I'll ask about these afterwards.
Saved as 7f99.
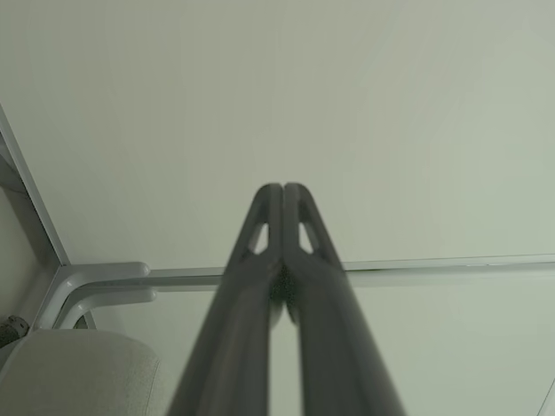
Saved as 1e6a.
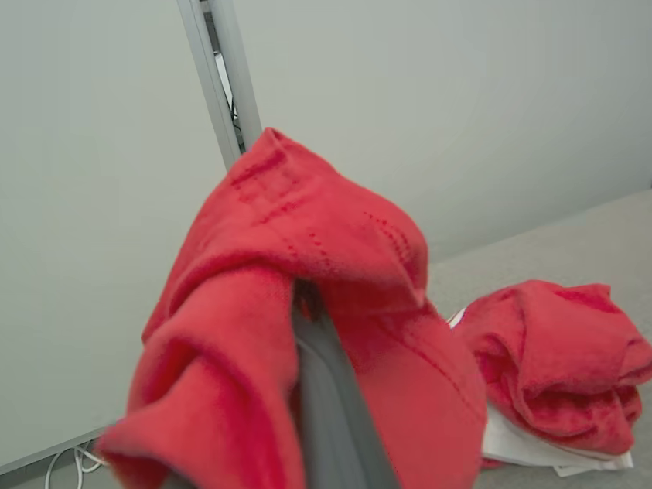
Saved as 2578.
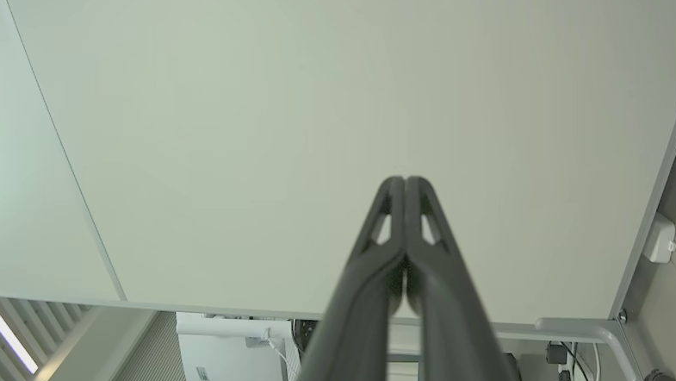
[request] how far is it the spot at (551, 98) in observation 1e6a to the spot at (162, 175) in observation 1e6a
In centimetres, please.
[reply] 79.7 centimetres.
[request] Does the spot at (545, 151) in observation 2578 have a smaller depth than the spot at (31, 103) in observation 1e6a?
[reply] No.
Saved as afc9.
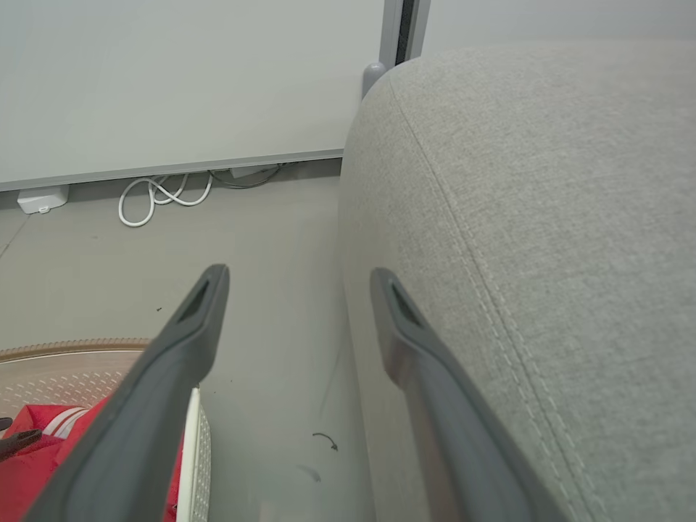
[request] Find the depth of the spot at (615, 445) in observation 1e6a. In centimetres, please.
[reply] 22.3 centimetres.
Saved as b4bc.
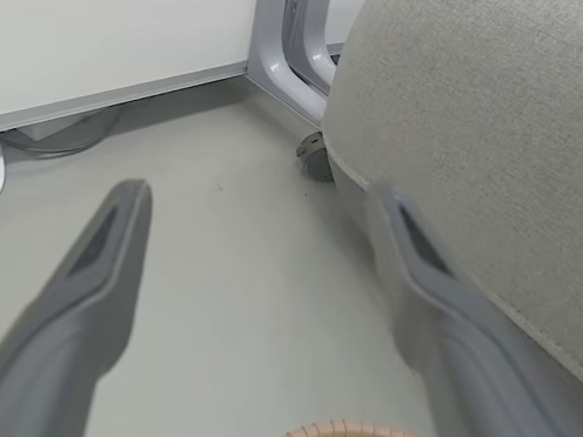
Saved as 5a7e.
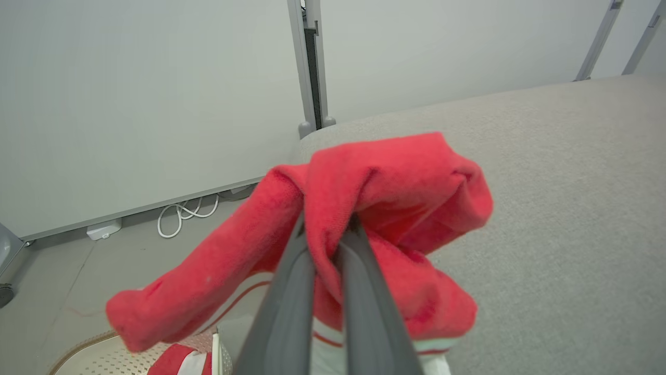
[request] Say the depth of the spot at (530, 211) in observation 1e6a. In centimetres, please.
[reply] 94.1 centimetres.
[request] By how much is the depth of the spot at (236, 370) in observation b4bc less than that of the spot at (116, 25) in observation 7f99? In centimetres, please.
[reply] 12.2 centimetres.
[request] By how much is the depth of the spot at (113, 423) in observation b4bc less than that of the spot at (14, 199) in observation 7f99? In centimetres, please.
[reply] 42.6 centimetres.
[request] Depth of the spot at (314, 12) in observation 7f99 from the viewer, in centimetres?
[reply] 61.0 centimetres.
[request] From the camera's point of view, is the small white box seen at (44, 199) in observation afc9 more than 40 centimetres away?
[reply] Yes.
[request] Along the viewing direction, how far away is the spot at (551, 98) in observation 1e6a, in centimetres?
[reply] 82.9 centimetres.
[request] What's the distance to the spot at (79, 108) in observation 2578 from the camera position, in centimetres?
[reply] 83.5 centimetres.
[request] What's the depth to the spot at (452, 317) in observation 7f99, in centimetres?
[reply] 101.1 centimetres.
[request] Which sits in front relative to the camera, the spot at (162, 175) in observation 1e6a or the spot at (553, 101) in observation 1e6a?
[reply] The spot at (162, 175) in observation 1e6a.
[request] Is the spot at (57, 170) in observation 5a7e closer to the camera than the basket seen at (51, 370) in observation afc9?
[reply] No.
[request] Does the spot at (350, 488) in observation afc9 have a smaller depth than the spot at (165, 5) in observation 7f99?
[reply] Yes.
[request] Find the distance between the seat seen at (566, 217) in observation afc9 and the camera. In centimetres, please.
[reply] 18.1 centimetres.
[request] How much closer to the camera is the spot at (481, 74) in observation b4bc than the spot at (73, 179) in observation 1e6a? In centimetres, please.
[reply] 14.2 centimetres.
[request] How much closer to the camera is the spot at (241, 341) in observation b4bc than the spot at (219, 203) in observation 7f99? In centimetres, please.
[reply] 31.1 centimetres.
